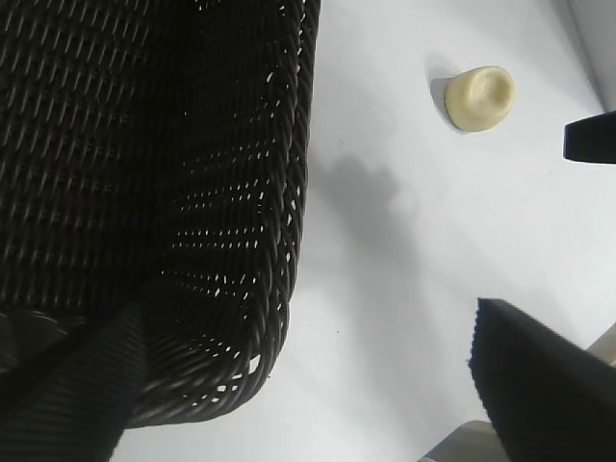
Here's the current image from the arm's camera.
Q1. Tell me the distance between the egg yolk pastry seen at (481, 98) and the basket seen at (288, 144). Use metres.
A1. It's about 0.237 metres.

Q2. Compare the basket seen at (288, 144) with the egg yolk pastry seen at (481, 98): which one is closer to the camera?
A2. The basket is nearer.

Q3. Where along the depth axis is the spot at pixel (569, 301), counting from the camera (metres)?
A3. Estimated at 0.483 metres.

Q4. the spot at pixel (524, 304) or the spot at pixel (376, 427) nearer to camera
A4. The spot at pixel (376, 427), I think.

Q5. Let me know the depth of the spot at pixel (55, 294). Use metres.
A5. I'd estimate 0.259 metres.

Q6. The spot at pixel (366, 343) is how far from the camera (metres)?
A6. Depth: 0.379 metres.

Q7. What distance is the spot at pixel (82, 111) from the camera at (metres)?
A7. I'd say 0.288 metres.

